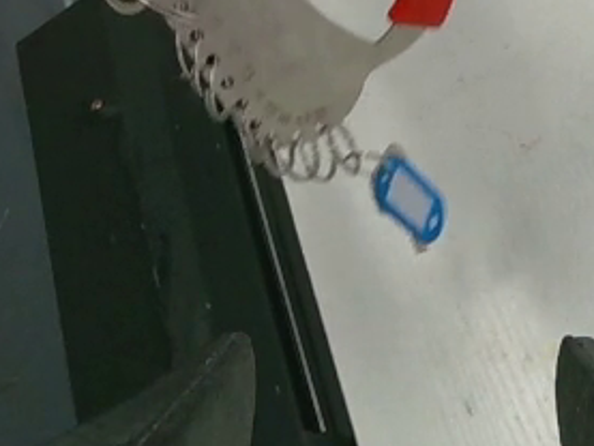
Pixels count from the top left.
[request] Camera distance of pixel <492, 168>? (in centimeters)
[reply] 38.5
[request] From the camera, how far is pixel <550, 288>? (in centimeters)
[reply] 35.4
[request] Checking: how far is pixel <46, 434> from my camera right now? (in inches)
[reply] 19.1
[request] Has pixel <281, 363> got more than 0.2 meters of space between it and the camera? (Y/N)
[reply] Y
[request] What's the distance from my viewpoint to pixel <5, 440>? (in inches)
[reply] 19.7
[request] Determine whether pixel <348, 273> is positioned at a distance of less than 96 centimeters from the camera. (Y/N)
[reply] Y
